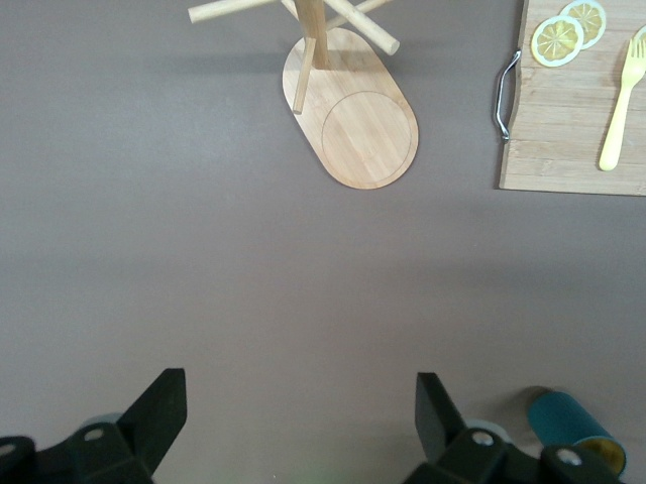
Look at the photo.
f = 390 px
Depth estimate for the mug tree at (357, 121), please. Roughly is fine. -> 52 centimetres.
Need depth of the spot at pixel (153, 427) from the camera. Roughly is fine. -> 12 centimetres.
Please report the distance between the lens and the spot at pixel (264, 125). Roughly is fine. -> 53 centimetres.
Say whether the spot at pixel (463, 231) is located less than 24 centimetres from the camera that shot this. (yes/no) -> No.
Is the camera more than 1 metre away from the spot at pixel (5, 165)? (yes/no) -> No.
